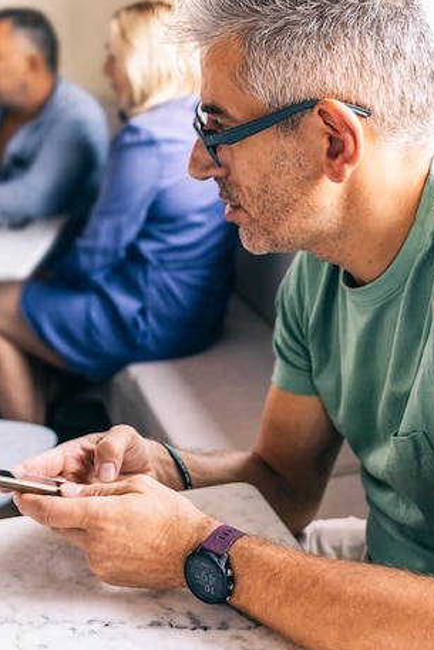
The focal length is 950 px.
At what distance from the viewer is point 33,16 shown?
137 inches

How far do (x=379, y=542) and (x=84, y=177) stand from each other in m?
2.33

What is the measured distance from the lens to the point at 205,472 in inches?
51.4

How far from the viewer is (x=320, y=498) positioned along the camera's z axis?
1452mm

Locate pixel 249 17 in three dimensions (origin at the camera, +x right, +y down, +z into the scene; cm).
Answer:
(4, -35, 108)

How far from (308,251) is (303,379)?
0.23 meters

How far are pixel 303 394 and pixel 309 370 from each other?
4 cm

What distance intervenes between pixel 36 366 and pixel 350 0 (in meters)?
2.23

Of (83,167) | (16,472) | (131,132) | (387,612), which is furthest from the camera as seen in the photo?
(83,167)

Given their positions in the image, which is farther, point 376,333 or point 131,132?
point 131,132

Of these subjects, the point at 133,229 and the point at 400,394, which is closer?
the point at 400,394

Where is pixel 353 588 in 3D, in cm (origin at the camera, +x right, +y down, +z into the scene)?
(12, 24, 87)

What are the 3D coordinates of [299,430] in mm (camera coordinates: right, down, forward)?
(119, 151, 1377)

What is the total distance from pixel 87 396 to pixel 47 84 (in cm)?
116

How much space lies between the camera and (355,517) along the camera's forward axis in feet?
5.83

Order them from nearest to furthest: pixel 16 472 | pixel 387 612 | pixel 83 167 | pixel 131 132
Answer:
pixel 387 612 → pixel 16 472 → pixel 131 132 → pixel 83 167

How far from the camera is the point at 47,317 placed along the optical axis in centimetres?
285

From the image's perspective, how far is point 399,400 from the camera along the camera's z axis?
1166 millimetres

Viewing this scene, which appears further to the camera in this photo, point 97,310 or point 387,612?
point 97,310

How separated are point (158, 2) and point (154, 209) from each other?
26.7 inches

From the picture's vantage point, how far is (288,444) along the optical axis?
1.38 meters

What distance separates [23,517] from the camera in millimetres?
1088

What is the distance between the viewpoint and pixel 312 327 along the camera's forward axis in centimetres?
131
